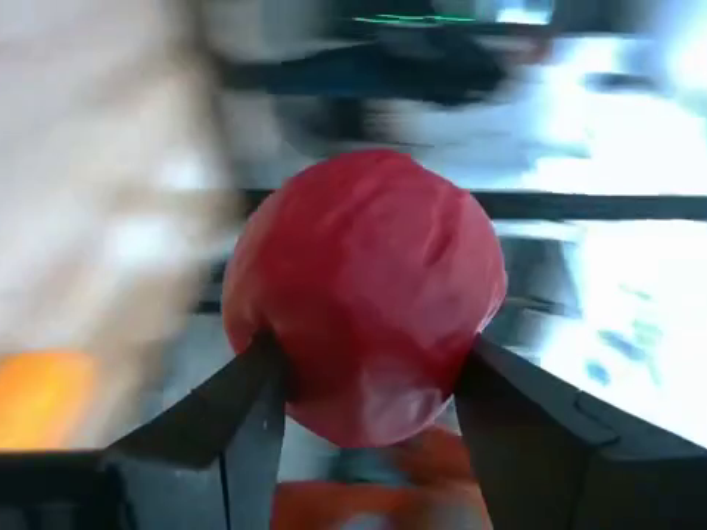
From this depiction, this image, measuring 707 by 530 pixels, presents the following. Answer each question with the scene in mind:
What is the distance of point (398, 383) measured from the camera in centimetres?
9.2

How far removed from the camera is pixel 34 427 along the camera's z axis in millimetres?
259

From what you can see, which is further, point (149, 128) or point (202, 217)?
point (202, 217)

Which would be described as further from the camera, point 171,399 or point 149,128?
point 171,399

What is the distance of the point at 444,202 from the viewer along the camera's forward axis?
0.095m

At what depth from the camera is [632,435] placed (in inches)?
2.46

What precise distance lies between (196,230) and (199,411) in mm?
484

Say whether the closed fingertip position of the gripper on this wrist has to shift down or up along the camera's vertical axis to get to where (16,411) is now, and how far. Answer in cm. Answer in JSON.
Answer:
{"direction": "down", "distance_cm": 6.0}

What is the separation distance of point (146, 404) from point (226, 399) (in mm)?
429

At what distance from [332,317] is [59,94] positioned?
1.078ft

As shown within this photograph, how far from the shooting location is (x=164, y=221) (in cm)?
45.6

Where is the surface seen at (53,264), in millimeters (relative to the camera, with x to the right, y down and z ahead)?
(-209, -1, 321)

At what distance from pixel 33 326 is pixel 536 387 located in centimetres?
33.6

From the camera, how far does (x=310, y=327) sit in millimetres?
88

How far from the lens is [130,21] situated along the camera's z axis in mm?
385

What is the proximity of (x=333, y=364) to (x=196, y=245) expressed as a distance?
0.469 meters

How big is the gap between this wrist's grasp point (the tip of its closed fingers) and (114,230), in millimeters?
343

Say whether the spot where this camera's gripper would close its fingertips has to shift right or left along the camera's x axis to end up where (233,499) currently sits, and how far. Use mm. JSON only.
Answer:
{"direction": "left", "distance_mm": 21}

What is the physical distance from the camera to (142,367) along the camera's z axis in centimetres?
43.2

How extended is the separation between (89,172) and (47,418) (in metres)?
0.181

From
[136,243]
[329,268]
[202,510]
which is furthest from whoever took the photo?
[136,243]

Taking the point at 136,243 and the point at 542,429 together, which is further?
the point at 136,243

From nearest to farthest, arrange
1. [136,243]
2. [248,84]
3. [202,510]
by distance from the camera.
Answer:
[202,510] < [136,243] < [248,84]

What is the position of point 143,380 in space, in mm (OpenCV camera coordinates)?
(-197, 108, 436)

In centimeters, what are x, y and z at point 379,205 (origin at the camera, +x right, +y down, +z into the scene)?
(0.5, -1.1, 9.1)

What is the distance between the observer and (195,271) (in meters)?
0.524

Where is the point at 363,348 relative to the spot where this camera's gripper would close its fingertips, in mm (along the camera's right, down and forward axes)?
(-3, -5, -22)
